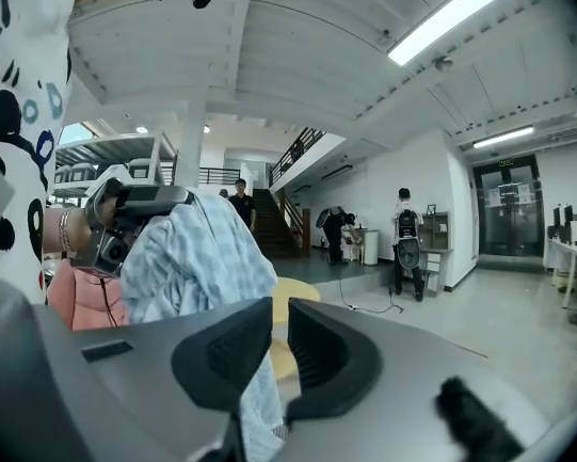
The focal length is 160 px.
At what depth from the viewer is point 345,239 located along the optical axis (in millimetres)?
3510

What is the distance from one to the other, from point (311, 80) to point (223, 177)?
6543 millimetres

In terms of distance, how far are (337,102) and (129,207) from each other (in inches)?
109.32

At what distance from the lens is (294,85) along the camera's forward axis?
165.2 cm

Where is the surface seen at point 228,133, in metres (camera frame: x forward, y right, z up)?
(6.817, -2.928, 4.786)

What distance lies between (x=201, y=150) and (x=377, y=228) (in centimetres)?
377.2

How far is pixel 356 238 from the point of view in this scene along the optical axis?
3556mm

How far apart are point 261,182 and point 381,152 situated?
19.132 ft

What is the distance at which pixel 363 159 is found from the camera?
3803 millimetres

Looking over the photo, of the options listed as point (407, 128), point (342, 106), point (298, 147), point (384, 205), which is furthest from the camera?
point (298, 147)

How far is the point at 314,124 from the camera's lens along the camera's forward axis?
2.19 m

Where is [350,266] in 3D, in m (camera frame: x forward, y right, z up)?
(3.197, 1.268, -0.729)

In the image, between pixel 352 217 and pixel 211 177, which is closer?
pixel 352 217

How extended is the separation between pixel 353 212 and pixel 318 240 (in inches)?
79.92

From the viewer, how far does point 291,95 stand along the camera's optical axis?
1832mm

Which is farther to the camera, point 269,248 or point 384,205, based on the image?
point 269,248

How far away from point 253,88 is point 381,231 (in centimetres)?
366.6

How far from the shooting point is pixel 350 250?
366.0 centimetres

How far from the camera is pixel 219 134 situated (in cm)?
664.1

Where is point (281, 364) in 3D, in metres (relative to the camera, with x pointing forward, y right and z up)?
(0.797, -0.034, -0.777)

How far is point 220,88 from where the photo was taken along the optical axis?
61.63 inches

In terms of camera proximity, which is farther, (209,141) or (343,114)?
(209,141)

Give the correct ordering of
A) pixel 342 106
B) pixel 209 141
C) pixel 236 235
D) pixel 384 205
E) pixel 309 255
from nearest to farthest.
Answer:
1. pixel 236 235
2. pixel 342 106
3. pixel 384 205
4. pixel 309 255
5. pixel 209 141
